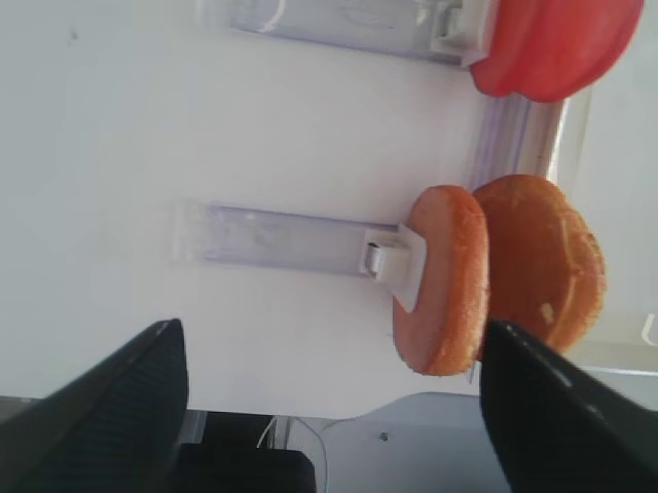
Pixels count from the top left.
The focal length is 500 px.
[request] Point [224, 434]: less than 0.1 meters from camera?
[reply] Nope.
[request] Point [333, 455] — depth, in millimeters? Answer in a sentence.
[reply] Measured from the camera, point [333, 455] is 563 millimeters away.
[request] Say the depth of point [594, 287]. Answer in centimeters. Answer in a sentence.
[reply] The distance from the camera to point [594, 287] is 21.3 centimeters.
